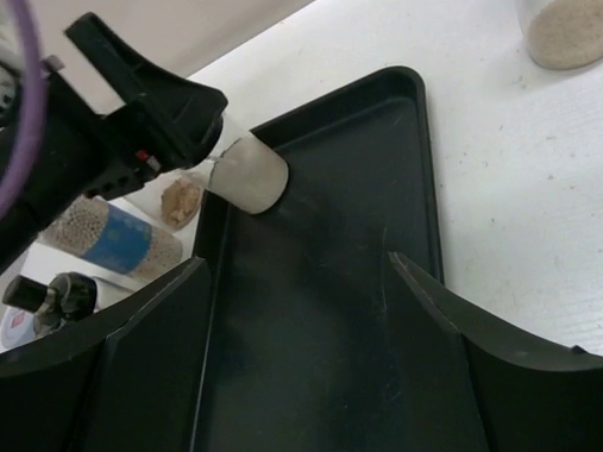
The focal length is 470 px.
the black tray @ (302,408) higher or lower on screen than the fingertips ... lower
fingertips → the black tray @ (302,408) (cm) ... 22
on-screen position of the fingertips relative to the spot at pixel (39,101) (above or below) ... below
